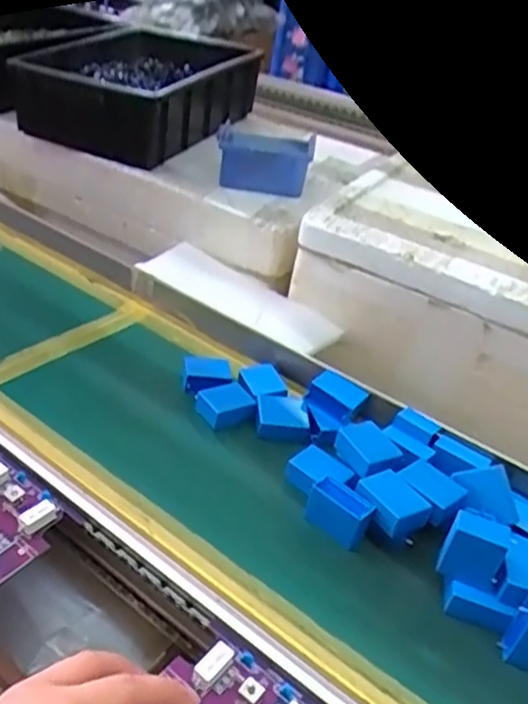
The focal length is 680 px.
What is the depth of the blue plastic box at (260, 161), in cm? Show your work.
Endpoints: (218, 144), (313, 156)
Real size ≈ 10.2 cm
Apparent size = √((313 - 218)² + (156 - 144)²) = 96 px
Distance = focal length · real size / apparent size = 680 · 10.2 / 96 = 72.2 cm
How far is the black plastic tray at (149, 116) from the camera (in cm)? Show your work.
Endpoints: (8, 65), (253, 105)
Real size ≈ 29.2 cm
Apparent size = √((253 - 8)² + (105 - 65)²) = 248 px
Distance = focal length · real size / apparent size = 680 · 29.2 / 248 = 80.1 cm
